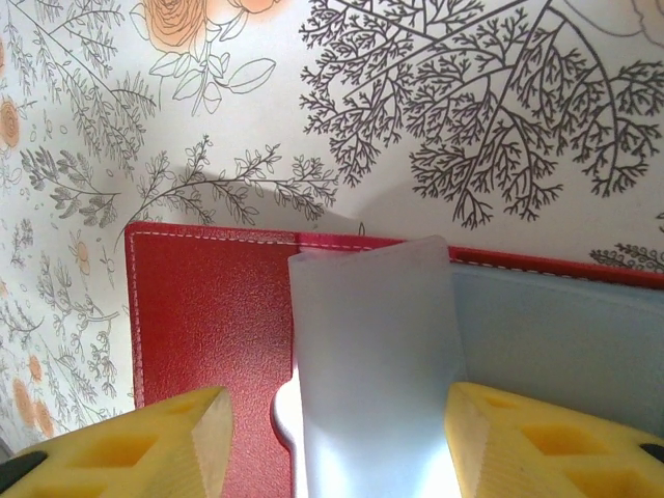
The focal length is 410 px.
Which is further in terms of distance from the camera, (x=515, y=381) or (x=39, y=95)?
(x=39, y=95)

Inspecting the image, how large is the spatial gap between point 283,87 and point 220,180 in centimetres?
4.0

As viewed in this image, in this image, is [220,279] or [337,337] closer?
[337,337]

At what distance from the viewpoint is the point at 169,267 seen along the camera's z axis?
0.119m

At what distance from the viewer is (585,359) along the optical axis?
0.261ft

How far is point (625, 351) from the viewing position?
7.6 cm

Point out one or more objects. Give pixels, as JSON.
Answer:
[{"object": "clear sleeve", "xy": [374, 354]}]

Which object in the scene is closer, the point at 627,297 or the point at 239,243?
the point at 627,297

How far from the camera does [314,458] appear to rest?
0.327 ft

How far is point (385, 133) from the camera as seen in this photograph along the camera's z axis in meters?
0.099

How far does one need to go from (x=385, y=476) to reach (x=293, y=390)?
3.2 cm

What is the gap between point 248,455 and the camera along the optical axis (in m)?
0.124

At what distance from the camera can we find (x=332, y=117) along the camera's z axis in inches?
4.23

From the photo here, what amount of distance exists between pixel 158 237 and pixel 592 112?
0.111 metres

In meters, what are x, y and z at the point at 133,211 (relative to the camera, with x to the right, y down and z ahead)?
(-0.087, -0.016, 0.173)

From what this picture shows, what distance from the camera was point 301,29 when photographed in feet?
0.357

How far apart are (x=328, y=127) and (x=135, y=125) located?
3.81 inches

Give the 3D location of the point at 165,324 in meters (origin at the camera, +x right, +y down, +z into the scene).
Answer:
(-0.052, 0.023, 0.124)
